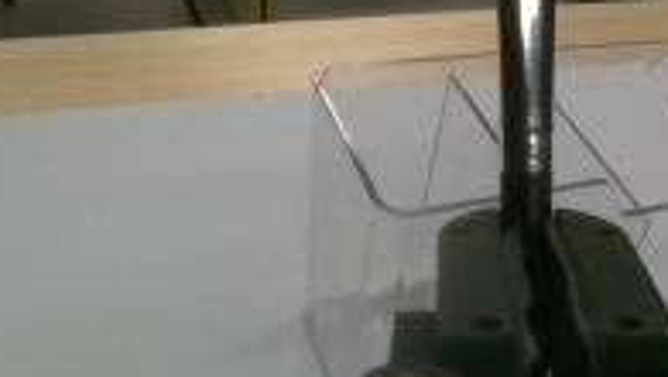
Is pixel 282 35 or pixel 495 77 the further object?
pixel 282 35

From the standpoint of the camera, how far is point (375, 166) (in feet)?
0.738

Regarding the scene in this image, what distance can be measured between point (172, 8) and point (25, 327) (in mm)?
1596

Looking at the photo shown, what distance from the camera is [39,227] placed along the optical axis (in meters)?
0.298

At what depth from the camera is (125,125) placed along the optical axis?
0.346 m

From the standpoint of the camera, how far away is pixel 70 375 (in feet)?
0.824

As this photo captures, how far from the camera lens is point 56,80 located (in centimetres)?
40.6

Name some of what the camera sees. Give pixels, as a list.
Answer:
- slim brush [525, 22]

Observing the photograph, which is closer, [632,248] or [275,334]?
[632,248]

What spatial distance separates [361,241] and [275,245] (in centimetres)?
11.7

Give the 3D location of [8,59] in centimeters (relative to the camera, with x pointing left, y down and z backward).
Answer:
(16.4, -6.5, -41.6)

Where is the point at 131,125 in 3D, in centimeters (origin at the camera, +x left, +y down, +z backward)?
(8.6, -2.7, -34.6)

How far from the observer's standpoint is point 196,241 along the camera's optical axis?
0.297 meters

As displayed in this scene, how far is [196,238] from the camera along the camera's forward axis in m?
0.298

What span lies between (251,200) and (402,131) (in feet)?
0.362

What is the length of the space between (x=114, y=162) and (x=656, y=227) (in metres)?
0.221

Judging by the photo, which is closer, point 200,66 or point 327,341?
point 327,341

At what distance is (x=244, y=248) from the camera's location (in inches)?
11.64
